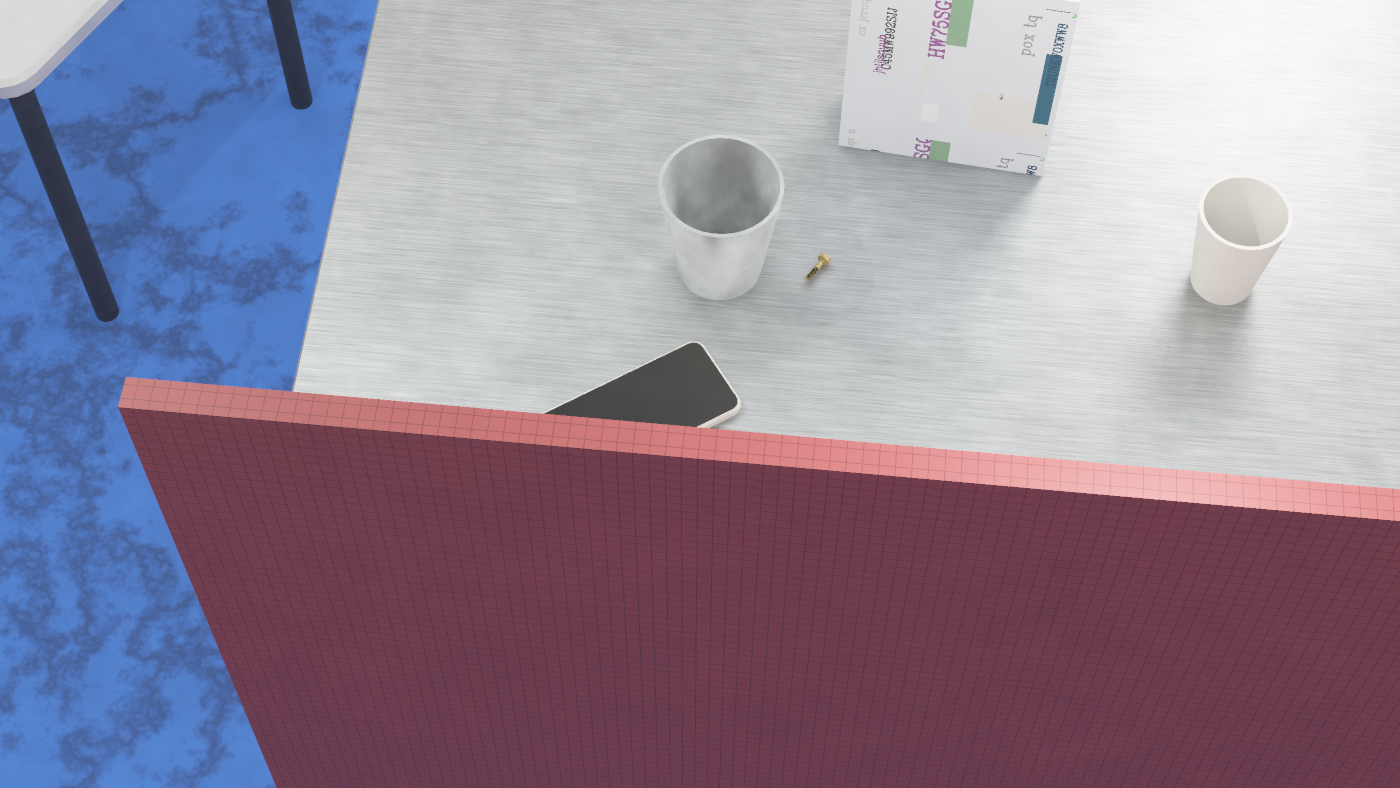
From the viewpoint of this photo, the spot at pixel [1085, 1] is 6.1 ft away.
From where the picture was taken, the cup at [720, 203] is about 5.7 ft away.
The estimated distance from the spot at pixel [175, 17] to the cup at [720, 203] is 4.9 ft.
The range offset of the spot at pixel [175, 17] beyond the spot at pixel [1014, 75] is 4.3 ft.
